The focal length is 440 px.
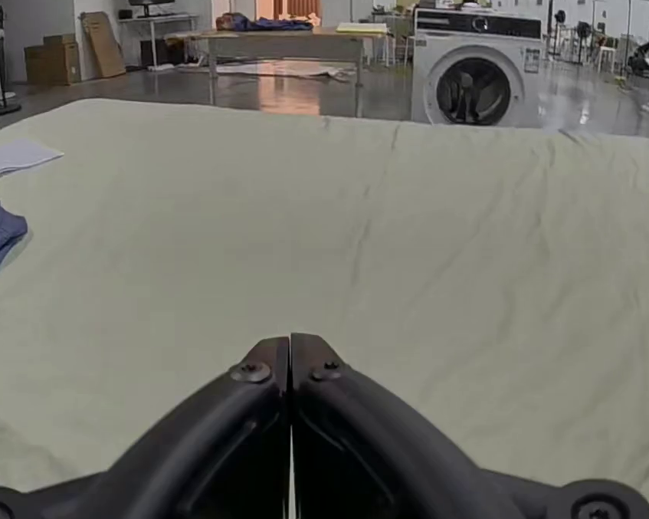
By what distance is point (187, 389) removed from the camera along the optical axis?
1.096ft

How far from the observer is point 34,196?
578 millimetres

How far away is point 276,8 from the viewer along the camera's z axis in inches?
255.01

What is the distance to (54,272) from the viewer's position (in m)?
0.435

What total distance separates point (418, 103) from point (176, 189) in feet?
5.085

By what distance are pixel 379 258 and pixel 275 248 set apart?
0.400ft

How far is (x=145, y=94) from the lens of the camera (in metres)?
4.041

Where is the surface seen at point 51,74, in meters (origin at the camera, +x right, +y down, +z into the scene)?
(-3.447, -2.147, 4.384)

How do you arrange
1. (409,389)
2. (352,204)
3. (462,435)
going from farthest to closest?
(352,204), (409,389), (462,435)

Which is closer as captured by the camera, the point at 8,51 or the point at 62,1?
the point at 62,1

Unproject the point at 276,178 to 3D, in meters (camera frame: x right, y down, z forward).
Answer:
(-0.076, -0.129, 0.686)

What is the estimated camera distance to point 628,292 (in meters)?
0.424

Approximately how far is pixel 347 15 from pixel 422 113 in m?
5.086

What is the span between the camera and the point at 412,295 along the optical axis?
44.3 centimetres

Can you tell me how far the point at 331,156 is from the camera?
782 mm

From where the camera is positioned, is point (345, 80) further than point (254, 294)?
Yes

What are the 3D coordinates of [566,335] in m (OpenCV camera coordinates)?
(0.231, 0.084, 0.383)

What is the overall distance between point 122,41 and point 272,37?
15.366 feet

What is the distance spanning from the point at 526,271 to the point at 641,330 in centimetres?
15.0

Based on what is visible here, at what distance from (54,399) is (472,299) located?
1.289 feet

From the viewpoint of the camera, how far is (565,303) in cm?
42.0

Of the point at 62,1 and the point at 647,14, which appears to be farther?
the point at 647,14

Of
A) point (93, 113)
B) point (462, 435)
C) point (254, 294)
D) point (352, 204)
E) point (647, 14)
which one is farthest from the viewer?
point (647, 14)
